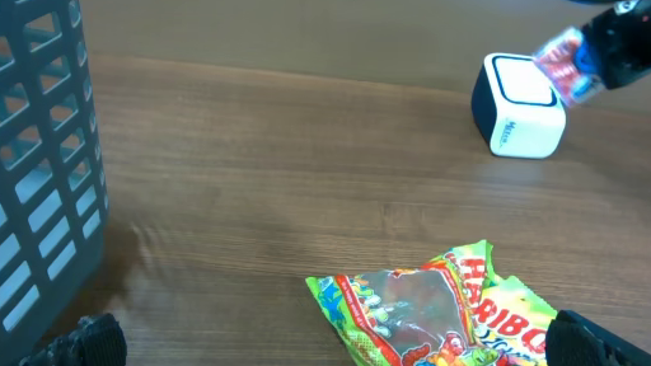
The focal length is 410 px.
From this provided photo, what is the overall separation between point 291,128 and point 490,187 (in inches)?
9.47

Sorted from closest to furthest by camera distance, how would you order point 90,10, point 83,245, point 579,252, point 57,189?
point 57,189 → point 83,245 → point 579,252 → point 90,10

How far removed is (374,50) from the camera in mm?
602

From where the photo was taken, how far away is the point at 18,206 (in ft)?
0.703

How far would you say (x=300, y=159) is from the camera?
46.0cm

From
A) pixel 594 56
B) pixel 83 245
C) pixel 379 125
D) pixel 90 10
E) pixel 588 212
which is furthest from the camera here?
pixel 90 10

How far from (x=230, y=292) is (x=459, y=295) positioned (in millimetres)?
170

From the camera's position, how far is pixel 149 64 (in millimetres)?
600

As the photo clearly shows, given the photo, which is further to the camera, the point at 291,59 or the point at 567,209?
the point at 291,59

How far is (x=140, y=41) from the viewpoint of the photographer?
0.602 meters

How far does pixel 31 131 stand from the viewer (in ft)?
0.741

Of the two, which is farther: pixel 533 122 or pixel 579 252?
pixel 533 122

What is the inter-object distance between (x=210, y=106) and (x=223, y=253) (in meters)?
0.246

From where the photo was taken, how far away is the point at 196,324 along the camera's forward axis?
0.294 meters

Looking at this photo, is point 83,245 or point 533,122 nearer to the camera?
point 83,245

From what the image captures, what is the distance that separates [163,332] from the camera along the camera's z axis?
0.288 m

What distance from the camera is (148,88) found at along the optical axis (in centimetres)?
54.6

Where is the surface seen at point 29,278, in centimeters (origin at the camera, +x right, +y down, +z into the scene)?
(-16.8, 5.5, 23.7)

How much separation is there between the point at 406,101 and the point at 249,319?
400 millimetres

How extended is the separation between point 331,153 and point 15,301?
31.9 centimetres

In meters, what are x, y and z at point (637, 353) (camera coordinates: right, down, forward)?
(0.055, 0.030, 0.070)

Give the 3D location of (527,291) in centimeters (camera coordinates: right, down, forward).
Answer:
(15.5, 8.4, 30.9)
